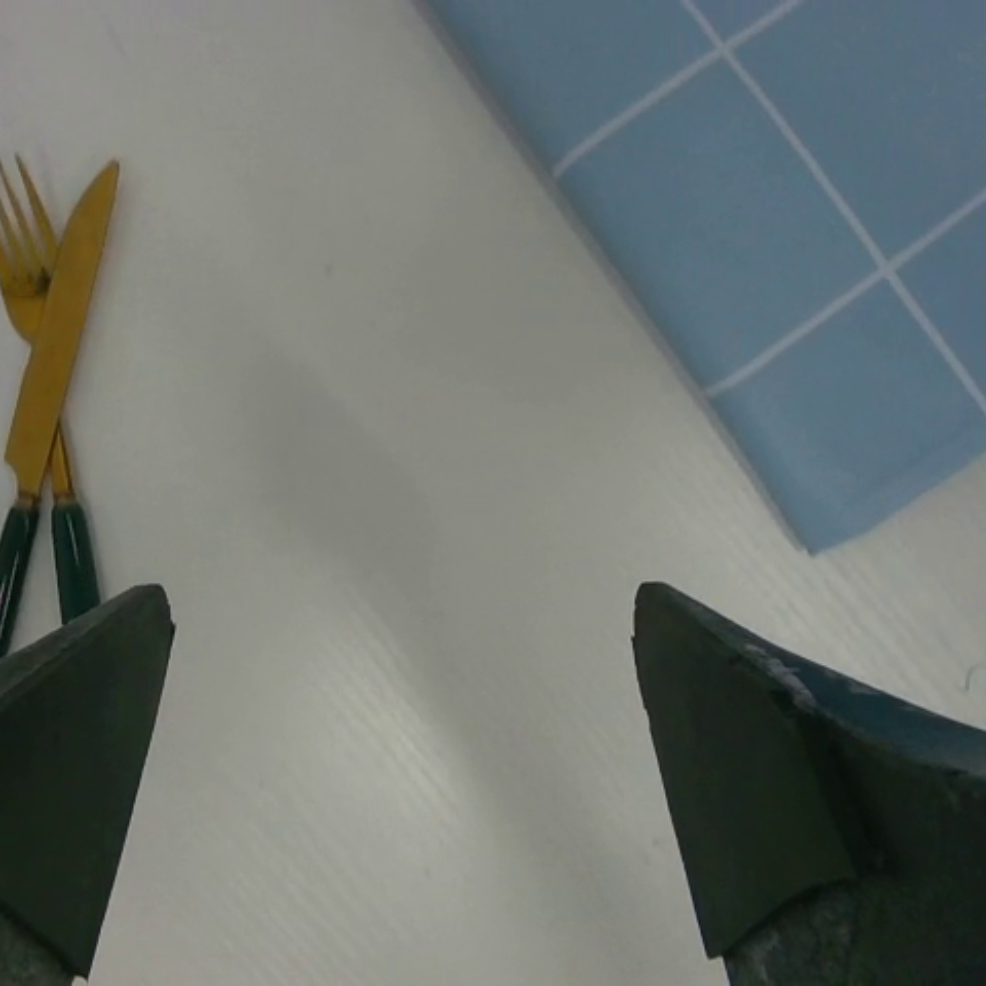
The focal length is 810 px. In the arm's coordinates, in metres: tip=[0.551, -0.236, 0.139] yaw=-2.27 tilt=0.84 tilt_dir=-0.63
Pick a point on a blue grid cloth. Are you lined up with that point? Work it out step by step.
Blue grid cloth: at (814, 183)
Where the gripper would land if it went straight down: (424, 535)
Gap right in the picture ~ 0.120 m
Gap up in the picture ~ 0.109 m
Picture right, in the arm's axes = (cos(yaw), sin(yaw)) = (cos(-2.27), sin(-2.27)) = (-0.644, -0.765)
Picture up, in the arm's axes = (-sin(yaw), cos(yaw)) = (0.765, -0.644)
Move = gap right * picture right + gap up * picture up = 0.120 * (-0.644, -0.765) + 0.109 * (0.765, -0.644) = (0.006, -0.162) m
New position = tip + move = (0.551, -0.236) + (0.006, -0.162) = (0.557, -0.398) m
Length of the move = sqrt(0.006**2 + (-0.162)**2) = 0.162 m
Lined up (within 0.02 m)? 0.162 >= 0.02, so no
